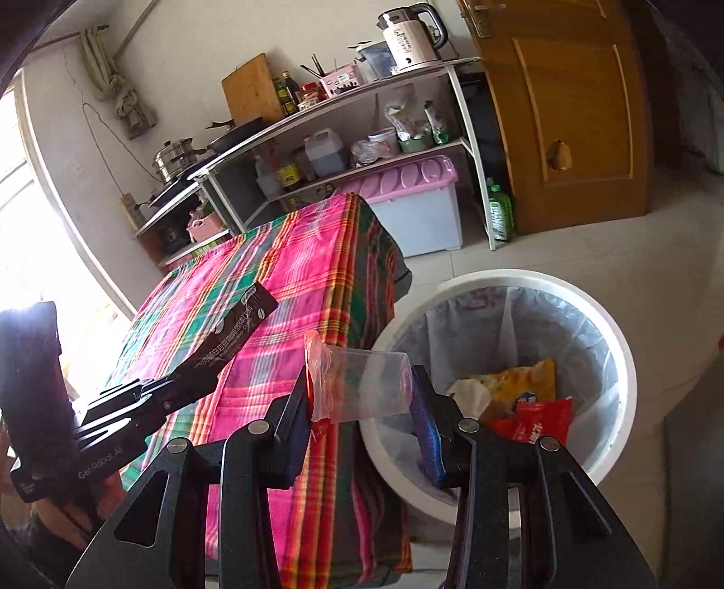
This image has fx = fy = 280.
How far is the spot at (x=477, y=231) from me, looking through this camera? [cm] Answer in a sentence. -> Relative to the camera, the spot at (x=477, y=231) sits at a depth of 111.8 cm.
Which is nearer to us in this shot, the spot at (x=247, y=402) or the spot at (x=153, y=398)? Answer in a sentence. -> Of the spot at (x=247, y=402) and the spot at (x=153, y=398), the shallower in depth is the spot at (x=153, y=398).
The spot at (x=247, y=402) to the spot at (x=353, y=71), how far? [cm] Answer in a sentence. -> The spot at (x=247, y=402) and the spot at (x=353, y=71) sit about 109.0 cm from each other.
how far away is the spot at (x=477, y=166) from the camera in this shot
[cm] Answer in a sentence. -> In camera coordinates, the spot at (x=477, y=166) has a depth of 79.3 cm.
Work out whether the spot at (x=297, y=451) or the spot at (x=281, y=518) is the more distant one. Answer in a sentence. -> Measured from the camera, the farther of the spot at (x=297, y=451) and the spot at (x=281, y=518) is the spot at (x=281, y=518).
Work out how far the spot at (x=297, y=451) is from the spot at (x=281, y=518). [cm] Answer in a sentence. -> distance from the spot at (x=297, y=451) to the spot at (x=281, y=518) is roughly 10.4 cm
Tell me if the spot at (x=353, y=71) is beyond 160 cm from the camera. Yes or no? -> No.
